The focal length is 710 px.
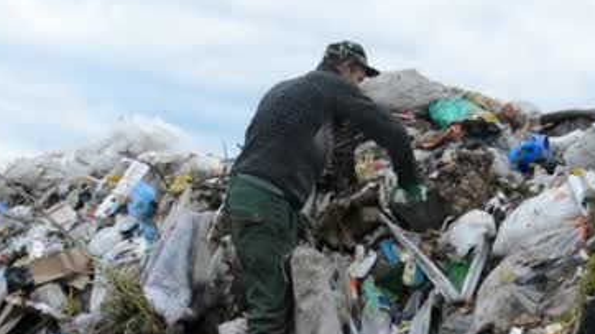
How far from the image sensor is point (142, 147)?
24.9 ft

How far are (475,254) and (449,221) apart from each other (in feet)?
1.24

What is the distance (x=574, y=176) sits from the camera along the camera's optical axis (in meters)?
3.89

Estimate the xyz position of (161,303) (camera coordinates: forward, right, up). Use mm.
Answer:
(4009, -739, -751)

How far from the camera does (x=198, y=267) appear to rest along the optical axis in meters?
4.13

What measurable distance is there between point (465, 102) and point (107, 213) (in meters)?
3.30

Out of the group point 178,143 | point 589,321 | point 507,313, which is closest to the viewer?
point 589,321

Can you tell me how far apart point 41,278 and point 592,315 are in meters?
4.07

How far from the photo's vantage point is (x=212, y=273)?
4.08 meters

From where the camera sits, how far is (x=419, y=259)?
3830 millimetres

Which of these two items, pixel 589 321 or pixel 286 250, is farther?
pixel 286 250

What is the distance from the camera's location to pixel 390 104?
602 cm

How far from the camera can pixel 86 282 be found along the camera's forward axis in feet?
17.7

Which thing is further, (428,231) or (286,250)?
(428,231)

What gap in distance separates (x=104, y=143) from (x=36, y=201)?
98 cm

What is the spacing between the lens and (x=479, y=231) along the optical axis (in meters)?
3.80

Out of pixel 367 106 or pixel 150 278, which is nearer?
pixel 367 106

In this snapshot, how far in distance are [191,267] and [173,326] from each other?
35 centimetres

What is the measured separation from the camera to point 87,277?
547cm

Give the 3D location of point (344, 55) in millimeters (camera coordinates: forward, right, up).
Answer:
(3651, 243, 576)

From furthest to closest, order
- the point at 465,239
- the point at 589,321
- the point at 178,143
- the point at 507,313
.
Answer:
the point at 178,143 > the point at 465,239 > the point at 507,313 > the point at 589,321

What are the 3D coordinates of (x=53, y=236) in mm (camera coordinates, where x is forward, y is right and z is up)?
(6425, -2100, -599)

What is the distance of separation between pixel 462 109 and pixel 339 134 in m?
2.02
